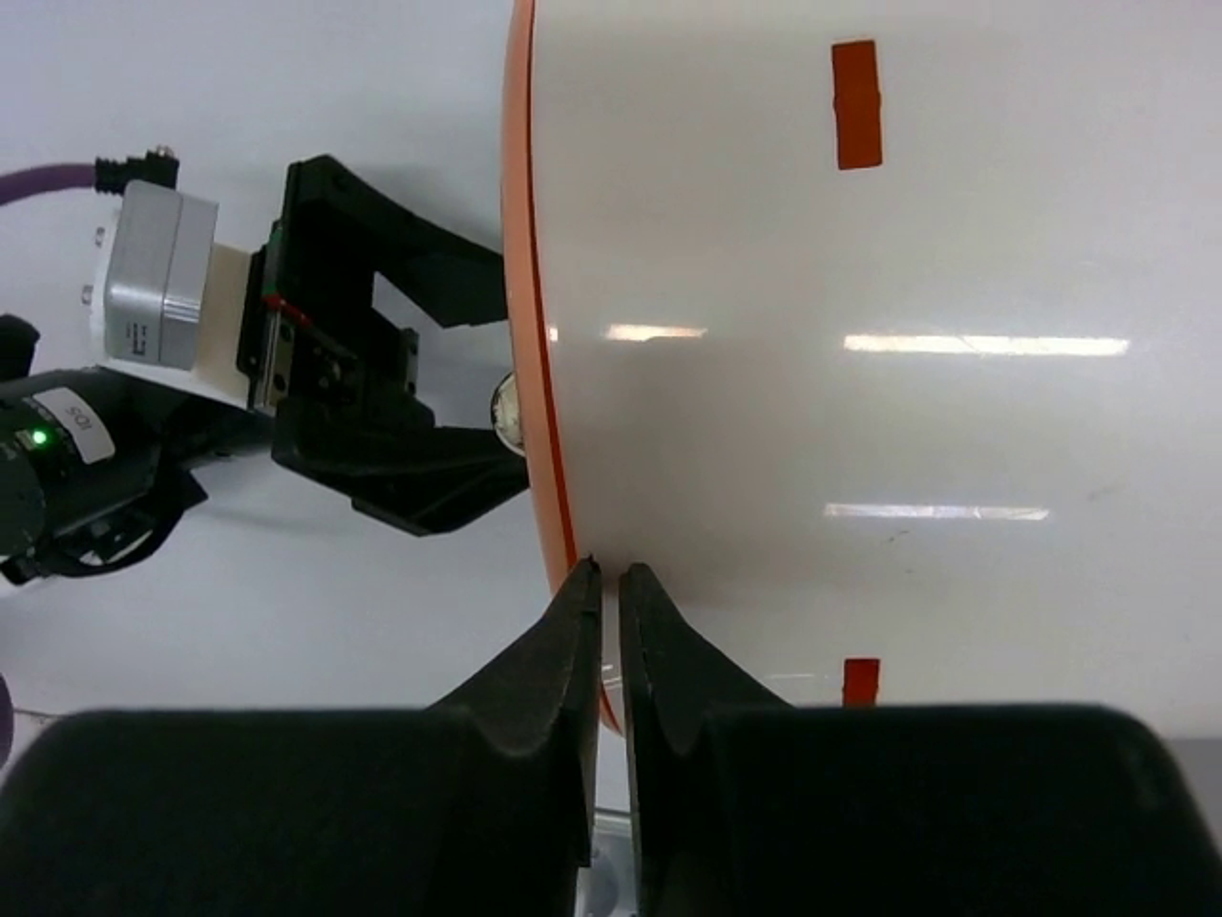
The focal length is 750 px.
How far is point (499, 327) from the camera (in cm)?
38.9
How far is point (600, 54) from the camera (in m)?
0.128
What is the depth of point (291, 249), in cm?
27.1
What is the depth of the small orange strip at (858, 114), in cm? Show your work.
Real span ≈ 2.0 cm
Endpoints: (855, 43), (861, 167)
Span in the image = √((861 - 855)² + (167 - 43)²) = 124 px
Distance = focal length · real span / span in the image = 750 · 2.0 / 124 = 12.1 cm
